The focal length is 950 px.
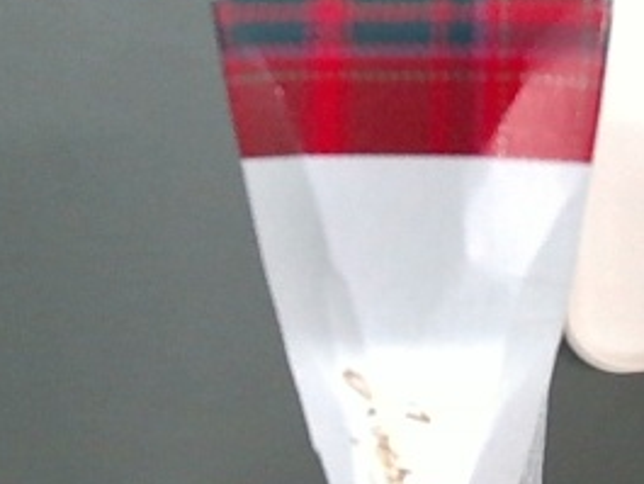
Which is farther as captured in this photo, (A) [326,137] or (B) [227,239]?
(B) [227,239]

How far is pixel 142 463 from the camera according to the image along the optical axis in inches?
20.03

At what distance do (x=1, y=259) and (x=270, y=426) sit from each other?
0.500 ft

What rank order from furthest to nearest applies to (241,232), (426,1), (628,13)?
(241,232)
(628,13)
(426,1)

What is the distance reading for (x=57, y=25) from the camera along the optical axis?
0.462 m

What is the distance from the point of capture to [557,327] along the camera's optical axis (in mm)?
113

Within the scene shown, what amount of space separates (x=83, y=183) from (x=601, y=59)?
15.43 inches

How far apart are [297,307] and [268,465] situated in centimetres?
40.5

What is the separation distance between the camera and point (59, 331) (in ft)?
1.626

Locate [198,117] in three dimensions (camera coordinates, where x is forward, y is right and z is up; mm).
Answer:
(466, -55, 57)

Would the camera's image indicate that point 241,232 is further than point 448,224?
Yes

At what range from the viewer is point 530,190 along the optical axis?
0.110 m

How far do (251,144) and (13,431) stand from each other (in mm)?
433

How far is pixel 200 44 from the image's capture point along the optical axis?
45.8cm

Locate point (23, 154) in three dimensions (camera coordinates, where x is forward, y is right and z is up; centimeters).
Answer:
(47.7, -13.6, 3.9)

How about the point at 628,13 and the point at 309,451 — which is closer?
the point at 628,13

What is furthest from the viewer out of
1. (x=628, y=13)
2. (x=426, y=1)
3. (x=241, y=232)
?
(x=241, y=232)

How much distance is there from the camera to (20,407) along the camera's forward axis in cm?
50.7

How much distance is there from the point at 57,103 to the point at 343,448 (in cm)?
38.9

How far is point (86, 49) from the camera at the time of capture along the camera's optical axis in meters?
0.463

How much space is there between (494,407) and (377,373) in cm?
1.4

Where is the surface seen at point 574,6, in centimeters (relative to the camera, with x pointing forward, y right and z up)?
(10.9, 2.9, 2.8)

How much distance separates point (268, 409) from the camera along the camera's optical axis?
496mm
